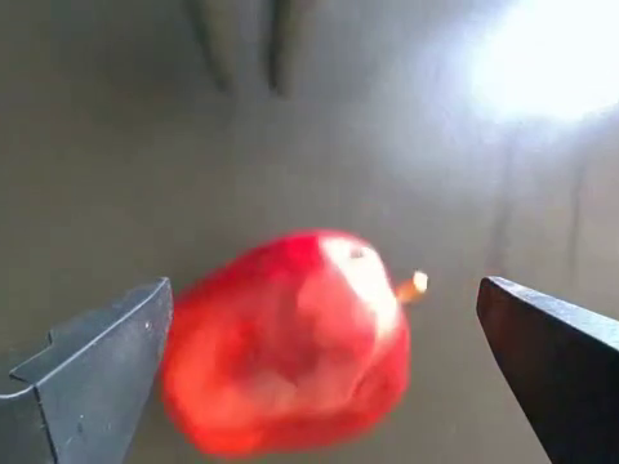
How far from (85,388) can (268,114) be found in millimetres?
169

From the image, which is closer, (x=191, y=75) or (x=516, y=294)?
(x=516, y=294)

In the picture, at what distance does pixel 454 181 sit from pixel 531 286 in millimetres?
76

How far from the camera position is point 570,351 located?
78 mm

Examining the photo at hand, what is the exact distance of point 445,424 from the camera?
214 millimetres

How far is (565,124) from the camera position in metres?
0.273

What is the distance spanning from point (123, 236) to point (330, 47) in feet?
0.487

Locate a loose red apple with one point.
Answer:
[288,340]

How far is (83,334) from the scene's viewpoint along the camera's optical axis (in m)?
0.072

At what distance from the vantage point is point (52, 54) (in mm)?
186

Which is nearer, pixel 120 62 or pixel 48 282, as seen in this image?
pixel 48 282

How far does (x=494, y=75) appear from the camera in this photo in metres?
0.262

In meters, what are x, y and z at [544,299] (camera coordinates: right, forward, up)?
(0.051, 0.092, -0.015)

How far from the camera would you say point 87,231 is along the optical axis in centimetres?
17.8

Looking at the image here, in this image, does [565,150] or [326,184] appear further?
[565,150]

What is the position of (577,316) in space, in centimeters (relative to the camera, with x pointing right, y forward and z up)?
(5.2, 8.2, -1.6)

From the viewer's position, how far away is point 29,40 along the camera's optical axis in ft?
0.604
